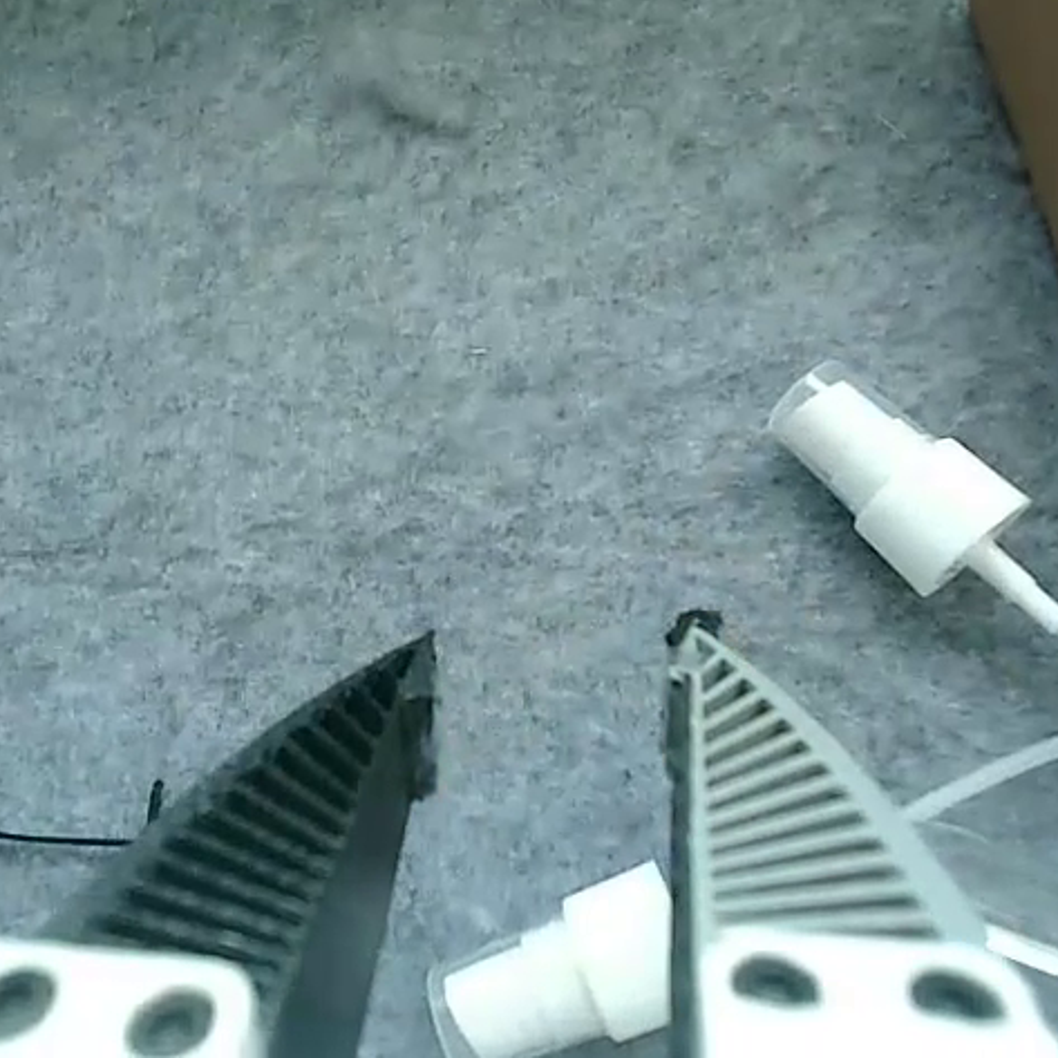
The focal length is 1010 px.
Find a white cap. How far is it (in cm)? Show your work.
Location: (929, 504)
Opposite edges: (806, 377), (1057, 629)
Span in the image = sqrt((1057 - 806)^2 + (629 - 377)^2) = 356 px
True span: about 5.8 cm
Depth = focal length * true span / span in the image = 1010 * 5.8 / 356 = 16.5 cm
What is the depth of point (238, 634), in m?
0.204
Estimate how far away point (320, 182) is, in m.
0.238
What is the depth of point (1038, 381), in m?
0.187
